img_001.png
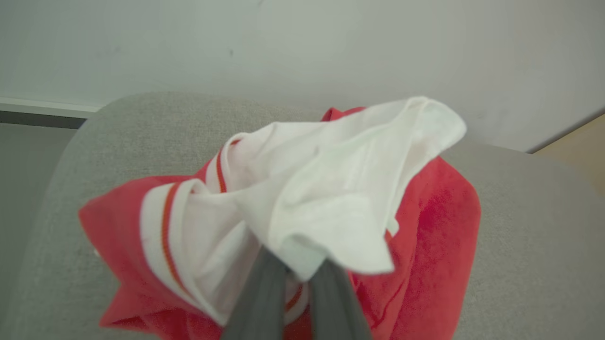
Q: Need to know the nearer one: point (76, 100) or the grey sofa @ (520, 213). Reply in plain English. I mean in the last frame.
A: That would be the grey sofa @ (520, 213).
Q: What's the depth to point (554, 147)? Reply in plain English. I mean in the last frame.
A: It's 61.6 cm away.
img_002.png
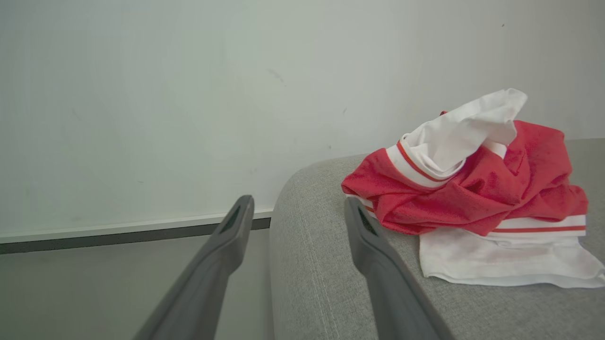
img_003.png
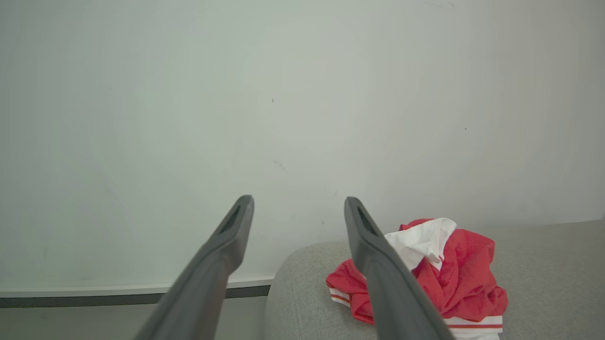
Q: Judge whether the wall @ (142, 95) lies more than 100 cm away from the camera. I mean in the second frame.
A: No.
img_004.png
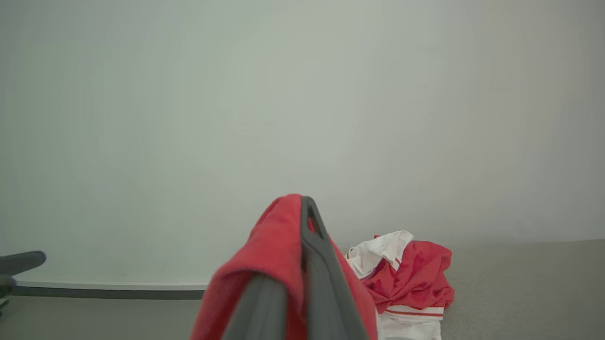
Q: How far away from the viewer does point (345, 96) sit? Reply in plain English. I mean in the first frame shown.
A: About 47.7 cm from the camera.
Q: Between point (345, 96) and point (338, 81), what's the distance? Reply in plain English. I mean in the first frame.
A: It's about 4.2 cm.
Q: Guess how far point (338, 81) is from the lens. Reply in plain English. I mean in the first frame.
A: It's roughly 44.4 cm from the lens.
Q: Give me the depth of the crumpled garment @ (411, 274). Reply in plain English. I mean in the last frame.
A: Somewhere near 32.3 cm.
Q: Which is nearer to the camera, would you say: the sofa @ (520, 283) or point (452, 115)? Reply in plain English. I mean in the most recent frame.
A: The sofa @ (520, 283), by the look of it.
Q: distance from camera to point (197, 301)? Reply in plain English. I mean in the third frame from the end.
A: Depth: 6.1 cm.
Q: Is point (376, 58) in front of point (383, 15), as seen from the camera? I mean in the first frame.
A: No.
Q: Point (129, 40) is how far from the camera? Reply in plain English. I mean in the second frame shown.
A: I'd say 41.0 cm.
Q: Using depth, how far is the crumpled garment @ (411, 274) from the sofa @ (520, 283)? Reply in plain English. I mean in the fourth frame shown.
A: Straight line: 23.3 cm.
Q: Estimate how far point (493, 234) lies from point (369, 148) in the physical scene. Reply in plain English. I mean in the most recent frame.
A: Estimated: 56.4 cm.
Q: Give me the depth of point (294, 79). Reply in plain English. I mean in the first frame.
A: Somewhere near 43.2 cm.
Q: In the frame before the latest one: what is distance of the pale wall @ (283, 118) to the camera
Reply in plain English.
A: Looks like 56.3 cm.
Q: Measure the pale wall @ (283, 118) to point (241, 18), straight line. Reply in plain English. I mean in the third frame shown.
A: My estimate is 22.4 cm.
